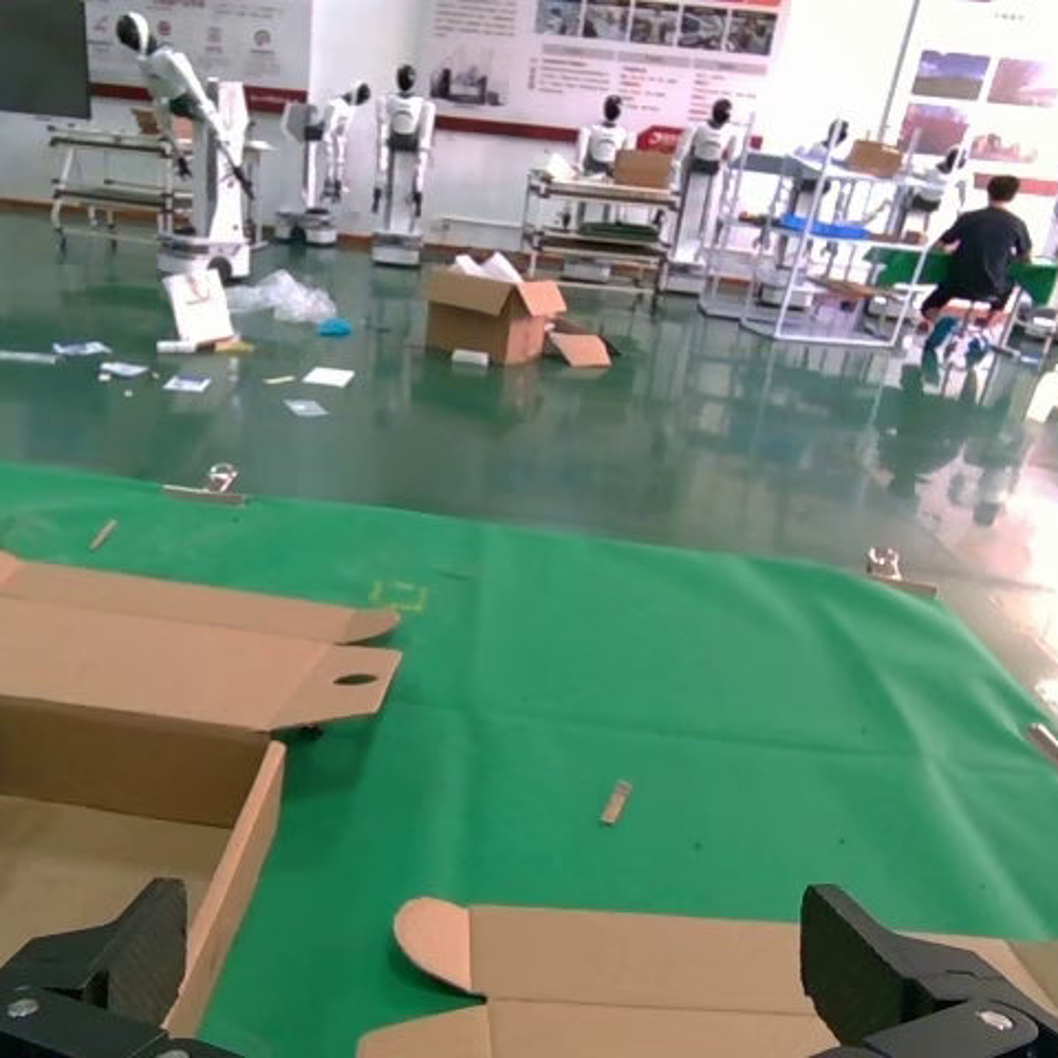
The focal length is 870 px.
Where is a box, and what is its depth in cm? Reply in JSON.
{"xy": [494, 318], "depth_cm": 397.9}
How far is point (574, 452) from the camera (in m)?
3.254
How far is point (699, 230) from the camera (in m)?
5.357
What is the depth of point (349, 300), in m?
5.008
